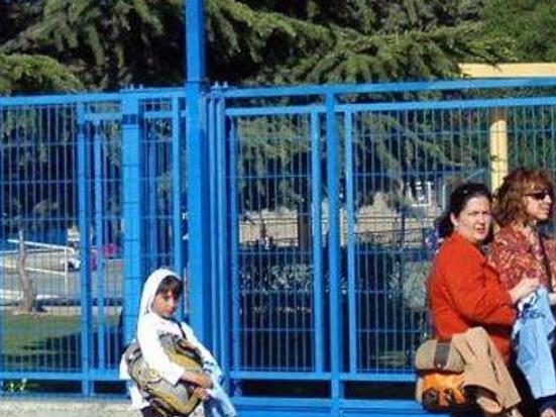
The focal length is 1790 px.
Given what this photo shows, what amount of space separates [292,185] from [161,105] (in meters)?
0.99

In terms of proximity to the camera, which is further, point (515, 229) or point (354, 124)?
point (354, 124)

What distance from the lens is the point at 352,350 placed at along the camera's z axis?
10.2 meters

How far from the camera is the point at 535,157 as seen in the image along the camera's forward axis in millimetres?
9786

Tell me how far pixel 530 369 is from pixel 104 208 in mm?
3607

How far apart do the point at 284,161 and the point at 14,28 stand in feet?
15.9

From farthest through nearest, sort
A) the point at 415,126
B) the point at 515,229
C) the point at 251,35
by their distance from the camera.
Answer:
the point at 251,35 > the point at 415,126 > the point at 515,229

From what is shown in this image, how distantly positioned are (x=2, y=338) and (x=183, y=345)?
2075 mm

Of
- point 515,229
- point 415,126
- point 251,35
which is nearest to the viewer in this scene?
point 515,229

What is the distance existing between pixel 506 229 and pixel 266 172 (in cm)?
225

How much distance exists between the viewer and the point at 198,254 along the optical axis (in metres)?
10.3

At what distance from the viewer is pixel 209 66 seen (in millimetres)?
14795

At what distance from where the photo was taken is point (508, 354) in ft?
26.6

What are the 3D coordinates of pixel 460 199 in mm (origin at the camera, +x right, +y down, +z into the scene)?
(831, -41, 8148)

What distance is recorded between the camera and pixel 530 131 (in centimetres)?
973

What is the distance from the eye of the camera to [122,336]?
10853 mm

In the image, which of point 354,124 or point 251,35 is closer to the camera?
point 354,124

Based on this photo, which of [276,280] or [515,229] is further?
[276,280]

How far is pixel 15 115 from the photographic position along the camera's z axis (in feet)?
36.1

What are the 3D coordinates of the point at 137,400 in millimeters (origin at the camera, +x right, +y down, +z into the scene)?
(-748, 1023, 9516)

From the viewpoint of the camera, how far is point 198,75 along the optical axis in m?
10.4

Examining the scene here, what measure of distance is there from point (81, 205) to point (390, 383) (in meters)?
2.17

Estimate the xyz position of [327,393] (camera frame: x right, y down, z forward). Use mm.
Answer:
(293, 1097, 10628)
